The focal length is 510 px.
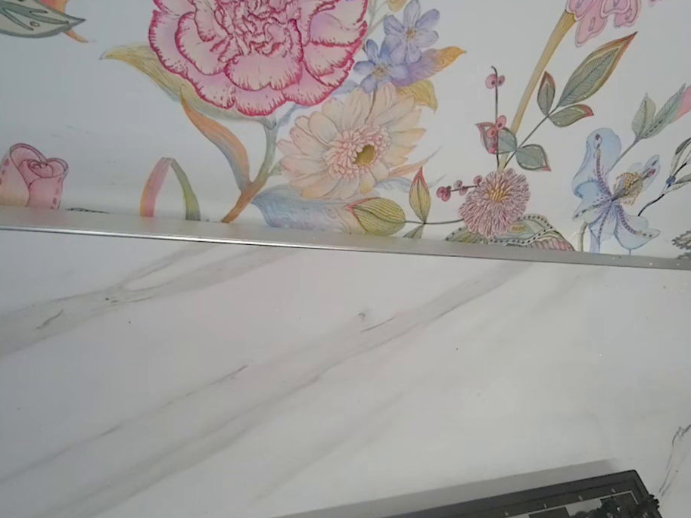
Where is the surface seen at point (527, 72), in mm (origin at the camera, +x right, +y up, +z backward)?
(174, 163, -495)

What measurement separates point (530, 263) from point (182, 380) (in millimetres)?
404

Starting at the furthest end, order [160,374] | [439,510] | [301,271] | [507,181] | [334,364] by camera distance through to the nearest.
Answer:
[507,181]
[301,271]
[334,364]
[160,374]
[439,510]

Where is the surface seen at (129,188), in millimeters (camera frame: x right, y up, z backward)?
(-187, 54, -475)

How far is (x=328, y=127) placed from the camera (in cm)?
48.4

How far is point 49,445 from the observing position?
0.315 metres

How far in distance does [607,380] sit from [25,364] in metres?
0.499

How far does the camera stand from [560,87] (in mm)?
513

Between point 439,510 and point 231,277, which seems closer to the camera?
point 439,510

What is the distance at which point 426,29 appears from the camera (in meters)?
0.447

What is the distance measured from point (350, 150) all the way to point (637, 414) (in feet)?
1.213

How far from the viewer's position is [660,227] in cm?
69.4

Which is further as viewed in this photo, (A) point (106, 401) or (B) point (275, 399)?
(B) point (275, 399)

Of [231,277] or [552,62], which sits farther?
[552,62]

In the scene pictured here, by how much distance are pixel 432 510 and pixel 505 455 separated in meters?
0.103

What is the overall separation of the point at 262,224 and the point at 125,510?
29.1 centimetres

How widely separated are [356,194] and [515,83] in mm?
183

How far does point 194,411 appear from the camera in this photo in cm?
35.4

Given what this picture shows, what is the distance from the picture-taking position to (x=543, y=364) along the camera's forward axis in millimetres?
479

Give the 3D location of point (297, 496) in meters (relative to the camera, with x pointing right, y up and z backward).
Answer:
(-0.031, -0.149, -0.330)

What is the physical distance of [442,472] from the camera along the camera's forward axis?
14.55 inches

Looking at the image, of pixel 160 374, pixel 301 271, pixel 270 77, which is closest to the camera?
pixel 160 374

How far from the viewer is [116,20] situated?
392mm
